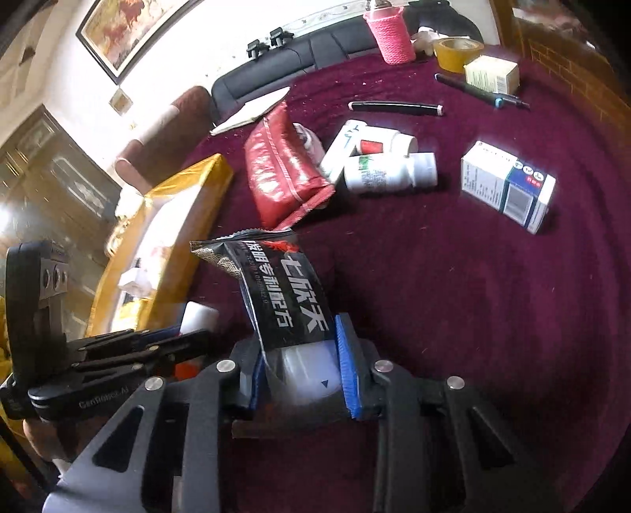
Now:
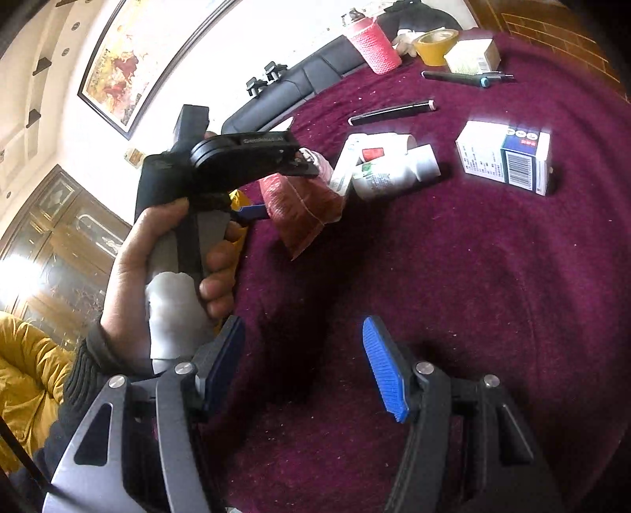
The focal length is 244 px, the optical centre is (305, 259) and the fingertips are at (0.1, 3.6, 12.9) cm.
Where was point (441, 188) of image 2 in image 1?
[434, 199]
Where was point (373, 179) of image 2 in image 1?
[368, 174]
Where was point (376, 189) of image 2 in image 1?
[369, 185]
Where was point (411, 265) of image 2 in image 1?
[391, 270]
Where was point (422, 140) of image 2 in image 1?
[424, 144]
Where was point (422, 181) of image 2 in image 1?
[416, 187]
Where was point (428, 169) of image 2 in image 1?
[426, 176]
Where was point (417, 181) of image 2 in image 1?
[411, 186]
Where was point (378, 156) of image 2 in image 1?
[376, 152]
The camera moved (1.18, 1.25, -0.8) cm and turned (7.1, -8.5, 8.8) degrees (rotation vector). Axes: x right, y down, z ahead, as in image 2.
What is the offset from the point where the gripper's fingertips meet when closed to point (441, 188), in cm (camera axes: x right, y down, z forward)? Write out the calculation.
In image 1: (434, 199)
Lens distortion: too large to triangulate
Estimated depth ≈ 17.2 cm
Right of the camera ≈ 11.3 cm
Down from the camera ≈ -5.8 cm
From the fingertips = (right, down, depth) - fingertips = (11.3, -5.8, 17.2) - (0.1, 3.6, 12.9) = (11.2, -9.4, 4.3) cm
Between the fingers? no
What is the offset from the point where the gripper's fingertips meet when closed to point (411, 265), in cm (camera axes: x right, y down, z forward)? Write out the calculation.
In image 1: (391, 270)
Lens distortion: too large to triangulate
Estimated depth ≈ 15.9 cm
Right of the camera ≈ 7.4 cm
Down from the camera ≈ 0.4 cm
From the fingertips = (right, down, depth) - fingertips = (7.4, 0.4, 15.9) - (0.1, 3.6, 12.9) = (7.3, -3.2, 3.0) cm
Between the fingers? no
